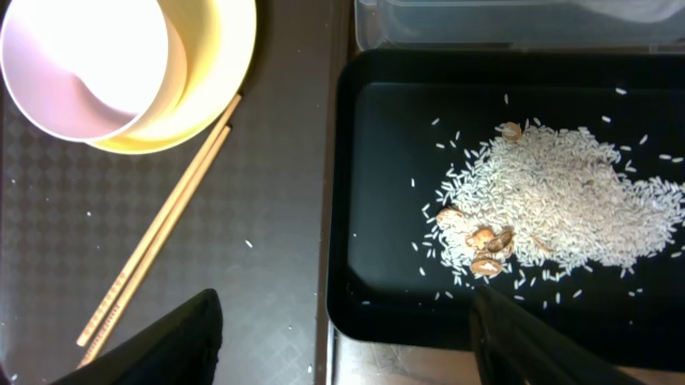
**How far ahead of the fingertips, along the approach axis, is the black tray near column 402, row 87?
Options: 28.2 centimetres | 19.1 centimetres**
19.1 centimetres

**Operator question: how far should I jog the arm left/right and up/down to center on the black tray?
Options: right: 4.5 centimetres; down: 3.5 centimetres | left: 4.5 centimetres; up: 3.5 centimetres | right: 4.5 centimetres; up: 3.5 centimetres | left: 4.5 centimetres; down: 3.5 centimetres**
right: 4.5 centimetres; up: 3.5 centimetres

